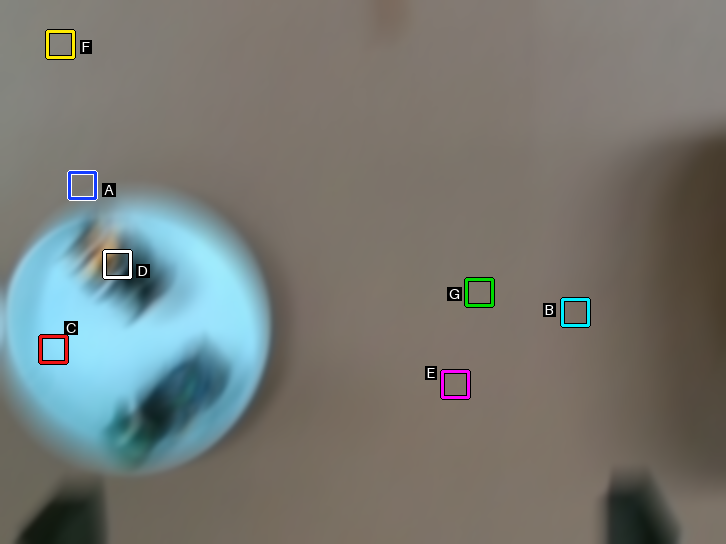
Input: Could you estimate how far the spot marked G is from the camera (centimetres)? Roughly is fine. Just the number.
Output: 60
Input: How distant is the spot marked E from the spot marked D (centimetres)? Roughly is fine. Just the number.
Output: 25
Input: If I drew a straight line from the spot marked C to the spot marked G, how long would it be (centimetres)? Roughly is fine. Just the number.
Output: 31
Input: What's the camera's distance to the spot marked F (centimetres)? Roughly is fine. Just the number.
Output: 60
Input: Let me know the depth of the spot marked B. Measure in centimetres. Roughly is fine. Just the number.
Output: 60
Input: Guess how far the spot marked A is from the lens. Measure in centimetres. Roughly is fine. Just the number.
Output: 61
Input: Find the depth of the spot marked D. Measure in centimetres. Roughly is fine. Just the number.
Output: 58
